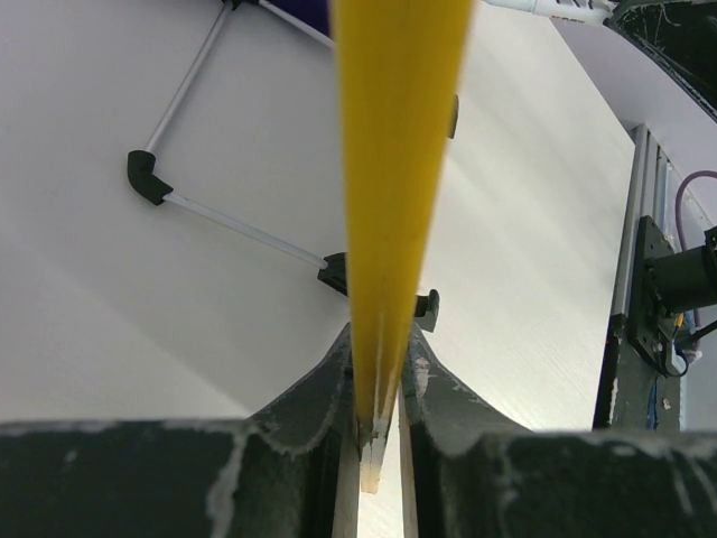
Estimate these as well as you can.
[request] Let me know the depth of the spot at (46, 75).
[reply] Approx. 21cm
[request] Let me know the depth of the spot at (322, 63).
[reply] Approx. 32cm
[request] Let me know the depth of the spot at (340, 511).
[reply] Approx. 7cm
